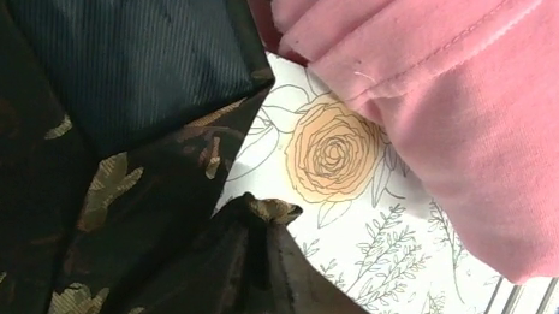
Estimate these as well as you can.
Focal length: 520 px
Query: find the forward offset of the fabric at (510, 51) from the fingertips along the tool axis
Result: 1.2 in.
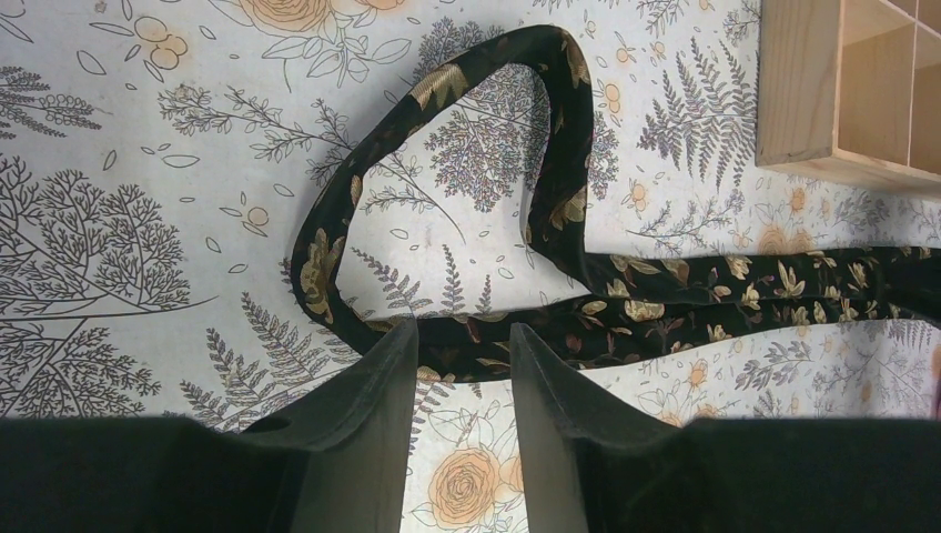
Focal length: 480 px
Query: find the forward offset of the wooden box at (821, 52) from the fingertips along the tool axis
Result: 8.8 in.
